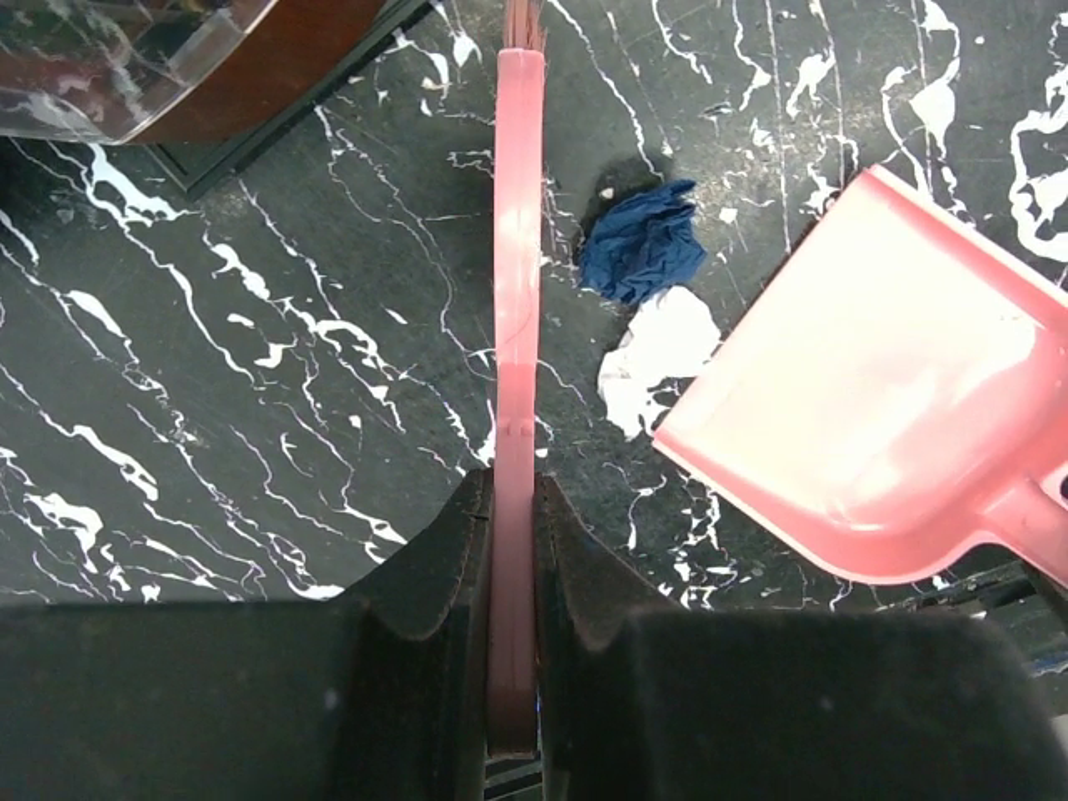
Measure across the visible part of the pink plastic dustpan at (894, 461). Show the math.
Physical size: about 13.9 cm
Edges: (820, 564), (1032, 273)
Size in pixels = sqrt((1032 - 820)^2 + (564 - 273)^2) = 360 px
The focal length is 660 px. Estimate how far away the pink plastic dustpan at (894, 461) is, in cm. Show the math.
Depth = focal length * physical size / size in pixels = 660 * 13.9 / 360 = 25.5 cm
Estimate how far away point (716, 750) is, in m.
0.030
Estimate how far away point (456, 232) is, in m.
0.265
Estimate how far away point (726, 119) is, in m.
0.240
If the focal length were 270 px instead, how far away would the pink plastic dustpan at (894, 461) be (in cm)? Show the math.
Depth = focal length * physical size / size in pixels = 270 * 13.9 / 360 = 10.4 cm
